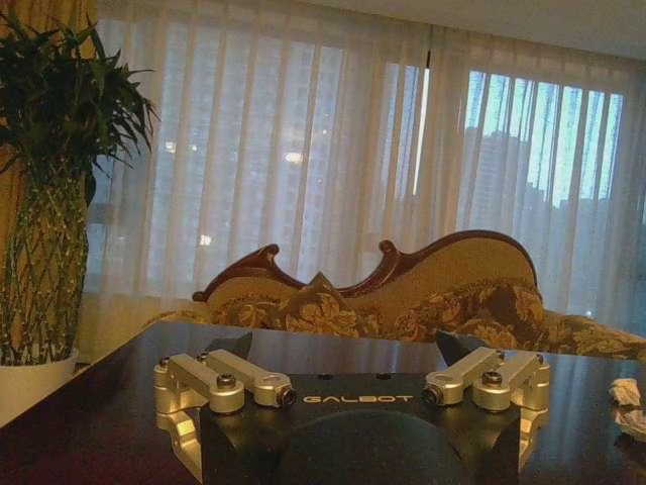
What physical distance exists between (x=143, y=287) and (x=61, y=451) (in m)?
2.36

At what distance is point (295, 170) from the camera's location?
2511 mm

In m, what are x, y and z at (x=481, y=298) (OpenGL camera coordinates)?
(0.683, -0.220, -1.725)

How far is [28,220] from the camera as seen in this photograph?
63.51 inches

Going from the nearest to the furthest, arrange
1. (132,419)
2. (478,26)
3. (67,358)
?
(132,419) → (67,358) → (478,26)

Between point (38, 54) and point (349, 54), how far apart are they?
1671mm

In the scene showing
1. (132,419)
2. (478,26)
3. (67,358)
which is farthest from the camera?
(478,26)

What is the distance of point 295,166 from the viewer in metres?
2.51

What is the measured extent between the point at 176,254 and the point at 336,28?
173.3cm

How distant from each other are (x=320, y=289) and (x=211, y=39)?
69.69 inches

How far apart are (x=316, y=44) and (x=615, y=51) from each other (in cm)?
181.9

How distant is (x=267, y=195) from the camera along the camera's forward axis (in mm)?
2502

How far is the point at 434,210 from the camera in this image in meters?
2.64

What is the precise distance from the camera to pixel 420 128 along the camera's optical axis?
258.9 centimetres

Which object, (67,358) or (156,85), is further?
(156,85)

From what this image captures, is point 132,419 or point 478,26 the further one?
point 478,26

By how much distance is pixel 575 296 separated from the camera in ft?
8.99

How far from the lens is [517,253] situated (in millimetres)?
1998

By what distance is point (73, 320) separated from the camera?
174.0 centimetres

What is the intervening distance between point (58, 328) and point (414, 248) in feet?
6.50

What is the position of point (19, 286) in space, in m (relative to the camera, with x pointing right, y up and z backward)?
(-1.277, -0.161, -1.645)

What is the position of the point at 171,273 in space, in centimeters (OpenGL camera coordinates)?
(-95.5, -15.7, -246.0)

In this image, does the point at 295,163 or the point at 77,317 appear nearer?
the point at 77,317
